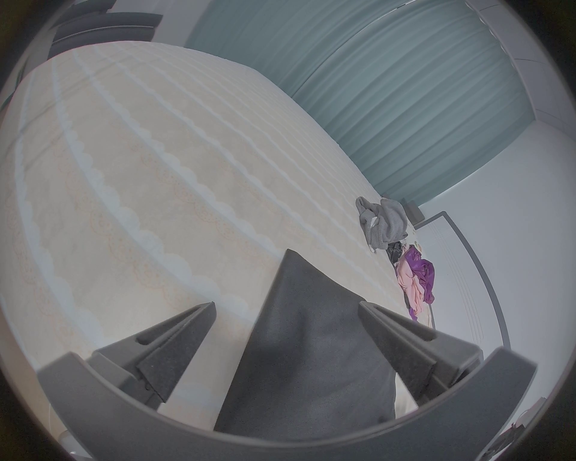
depth excess of the point at [273, 111] over the point at [342, 249]: 16 cm
the point at [199, 198] or the point at [196, 320] farther away: the point at [199, 198]
point-to-point distance the point at [196, 320]–the point at [199, 198]: 12 cm
